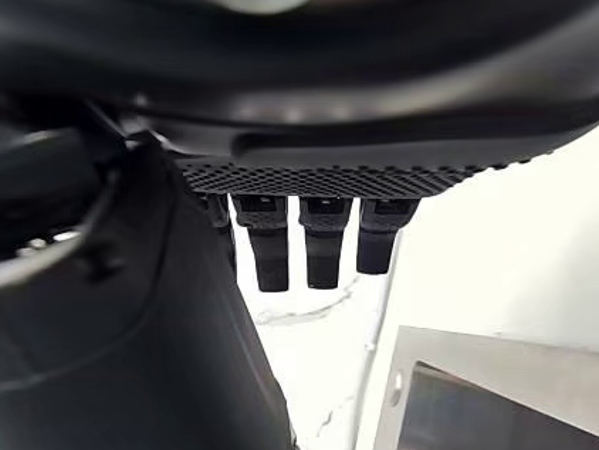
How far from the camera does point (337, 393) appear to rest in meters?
0.459

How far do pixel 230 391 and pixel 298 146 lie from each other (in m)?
0.036

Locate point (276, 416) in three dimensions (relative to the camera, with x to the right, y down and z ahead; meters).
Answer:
(-0.004, 0.033, 0.073)

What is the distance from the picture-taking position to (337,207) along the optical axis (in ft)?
0.439

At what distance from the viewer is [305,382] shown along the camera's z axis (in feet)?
1.516

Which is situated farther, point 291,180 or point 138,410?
point 291,180

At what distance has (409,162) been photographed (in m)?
0.067

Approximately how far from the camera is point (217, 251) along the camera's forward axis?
2.54 inches

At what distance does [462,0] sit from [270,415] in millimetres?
64

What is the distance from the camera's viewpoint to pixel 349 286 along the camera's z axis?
0.475 m

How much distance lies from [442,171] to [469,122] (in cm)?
1.8

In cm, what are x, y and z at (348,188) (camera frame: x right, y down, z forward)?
(1.0, -0.8, 8.8)

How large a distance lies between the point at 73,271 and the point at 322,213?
96 millimetres

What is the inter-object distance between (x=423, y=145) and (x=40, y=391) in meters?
0.056

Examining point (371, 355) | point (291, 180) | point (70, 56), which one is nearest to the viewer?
point (70, 56)

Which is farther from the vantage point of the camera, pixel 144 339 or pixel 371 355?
pixel 371 355

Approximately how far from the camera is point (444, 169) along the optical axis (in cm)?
7.4

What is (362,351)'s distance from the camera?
0.467 metres

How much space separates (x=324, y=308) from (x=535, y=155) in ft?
1.373

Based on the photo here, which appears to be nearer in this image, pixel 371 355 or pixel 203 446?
pixel 203 446

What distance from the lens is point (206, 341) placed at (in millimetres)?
59

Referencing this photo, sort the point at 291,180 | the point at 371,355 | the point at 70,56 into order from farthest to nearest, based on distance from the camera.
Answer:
the point at 371,355 > the point at 291,180 > the point at 70,56

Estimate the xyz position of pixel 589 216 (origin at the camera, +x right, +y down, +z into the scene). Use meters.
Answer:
(0.144, -0.004, 0.208)
